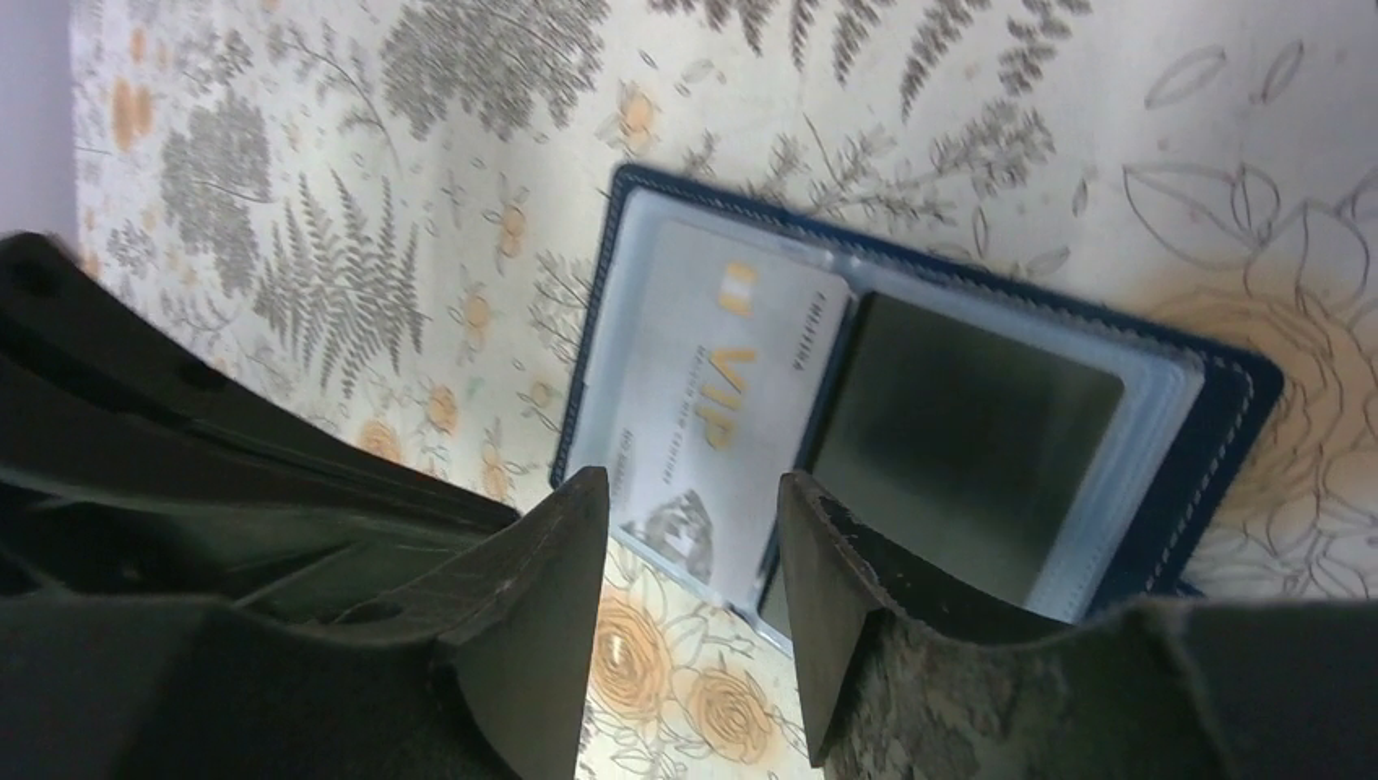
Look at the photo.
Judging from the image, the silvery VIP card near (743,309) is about nine centimetres long.
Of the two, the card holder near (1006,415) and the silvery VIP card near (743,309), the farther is the silvery VIP card.
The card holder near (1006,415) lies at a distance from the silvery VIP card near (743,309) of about six centimetres.
